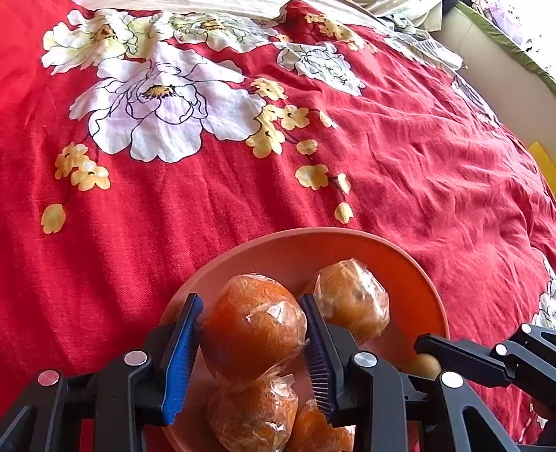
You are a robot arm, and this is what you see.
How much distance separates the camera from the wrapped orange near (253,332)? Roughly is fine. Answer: 9 centimetres
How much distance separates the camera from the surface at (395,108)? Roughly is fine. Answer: 31 centimetres
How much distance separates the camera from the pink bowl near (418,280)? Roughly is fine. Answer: 16 centimetres
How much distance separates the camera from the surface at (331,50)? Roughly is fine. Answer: 31 centimetres
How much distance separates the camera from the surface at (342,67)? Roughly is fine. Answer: 31 centimetres
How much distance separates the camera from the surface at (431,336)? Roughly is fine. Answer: 13 centimetres
